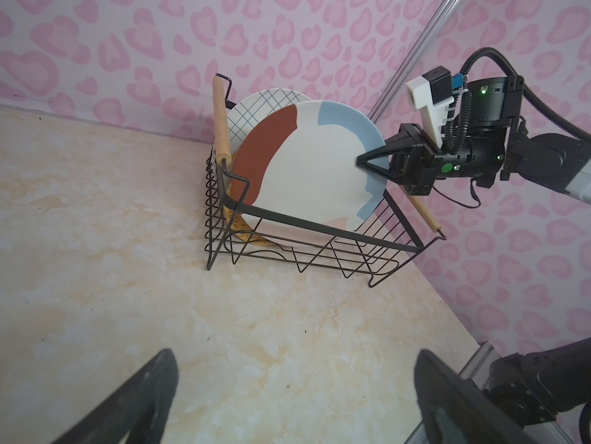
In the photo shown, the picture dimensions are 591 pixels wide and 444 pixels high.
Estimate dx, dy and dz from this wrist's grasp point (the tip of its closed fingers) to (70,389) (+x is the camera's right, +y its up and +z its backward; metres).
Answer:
(-0.226, -0.108, -0.153)

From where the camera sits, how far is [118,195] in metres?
0.421

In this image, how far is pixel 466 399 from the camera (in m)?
0.068

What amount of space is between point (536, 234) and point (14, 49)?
114.0 centimetres

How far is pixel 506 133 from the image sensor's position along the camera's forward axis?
1.177 ft

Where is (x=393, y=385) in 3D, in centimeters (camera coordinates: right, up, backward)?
(17.3, -27.1, -44.1)

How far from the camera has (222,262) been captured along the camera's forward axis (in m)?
0.435

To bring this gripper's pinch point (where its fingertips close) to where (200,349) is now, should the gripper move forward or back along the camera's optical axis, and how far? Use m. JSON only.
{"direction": "forward", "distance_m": 0.235}

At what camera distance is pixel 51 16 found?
1.335ft

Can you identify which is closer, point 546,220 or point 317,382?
point 317,382

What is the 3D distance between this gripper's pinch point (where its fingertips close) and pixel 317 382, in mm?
335

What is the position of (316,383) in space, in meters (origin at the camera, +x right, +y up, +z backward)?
(0.030, -0.228, -0.374)

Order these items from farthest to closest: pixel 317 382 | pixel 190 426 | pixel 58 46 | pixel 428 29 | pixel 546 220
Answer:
pixel 428 29 → pixel 546 220 → pixel 58 46 → pixel 317 382 → pixel 190 426

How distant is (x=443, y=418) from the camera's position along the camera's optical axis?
0.079 m

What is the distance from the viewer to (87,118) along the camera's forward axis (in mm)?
525

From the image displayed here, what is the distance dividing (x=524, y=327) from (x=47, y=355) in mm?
942

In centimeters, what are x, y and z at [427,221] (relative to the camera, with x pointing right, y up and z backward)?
(27.9, 0.2, -52.7)

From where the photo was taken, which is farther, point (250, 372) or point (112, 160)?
point (112, 160)

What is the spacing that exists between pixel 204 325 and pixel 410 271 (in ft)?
1.996

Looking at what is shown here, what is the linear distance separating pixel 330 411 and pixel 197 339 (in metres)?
0.214

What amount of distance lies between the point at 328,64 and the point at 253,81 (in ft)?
0.757

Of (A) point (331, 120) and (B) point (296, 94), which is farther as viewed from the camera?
(B) point (296, 94)

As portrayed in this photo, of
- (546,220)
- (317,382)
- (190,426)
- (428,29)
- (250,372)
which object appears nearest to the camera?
(190,426)

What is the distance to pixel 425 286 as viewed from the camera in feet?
2.379

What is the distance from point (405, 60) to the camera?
831mm

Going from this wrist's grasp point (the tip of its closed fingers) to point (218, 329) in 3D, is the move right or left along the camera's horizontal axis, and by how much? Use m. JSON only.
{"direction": "left", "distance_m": 0.109}

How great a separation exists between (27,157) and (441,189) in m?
0.973
